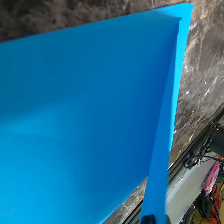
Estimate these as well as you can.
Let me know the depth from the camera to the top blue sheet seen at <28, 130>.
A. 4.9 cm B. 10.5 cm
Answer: B.
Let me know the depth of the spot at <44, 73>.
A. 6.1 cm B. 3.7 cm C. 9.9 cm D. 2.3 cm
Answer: C.
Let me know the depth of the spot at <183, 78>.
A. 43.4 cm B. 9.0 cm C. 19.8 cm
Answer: C.
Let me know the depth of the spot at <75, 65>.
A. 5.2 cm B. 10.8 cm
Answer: B.
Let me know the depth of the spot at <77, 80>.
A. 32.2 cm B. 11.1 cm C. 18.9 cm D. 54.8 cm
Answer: B.
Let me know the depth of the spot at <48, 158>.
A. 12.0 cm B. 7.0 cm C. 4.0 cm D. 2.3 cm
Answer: A.
